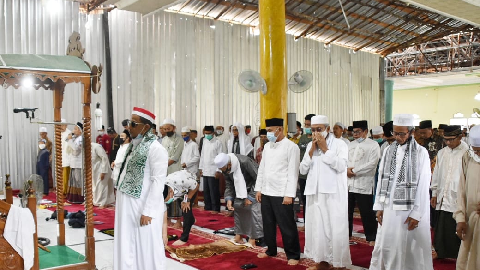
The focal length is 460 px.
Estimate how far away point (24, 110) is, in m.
5.043
